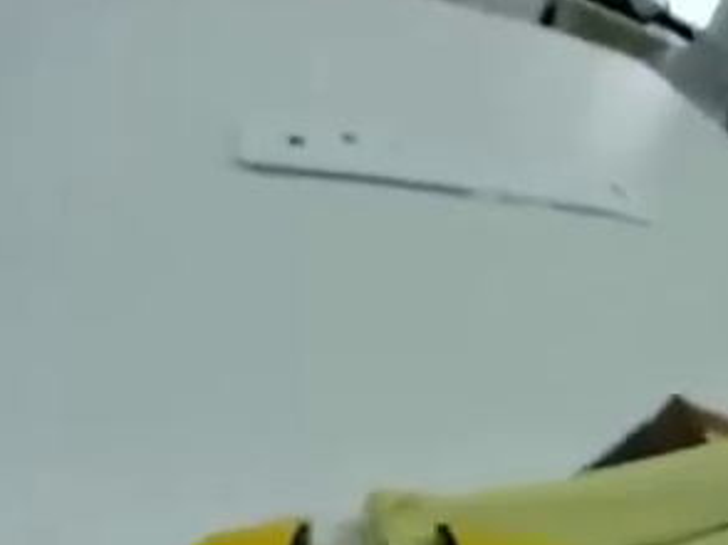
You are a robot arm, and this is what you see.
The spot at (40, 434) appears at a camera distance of 127 mm.
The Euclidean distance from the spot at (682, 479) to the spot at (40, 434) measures 204 mm.
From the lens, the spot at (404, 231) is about 245 mm away.
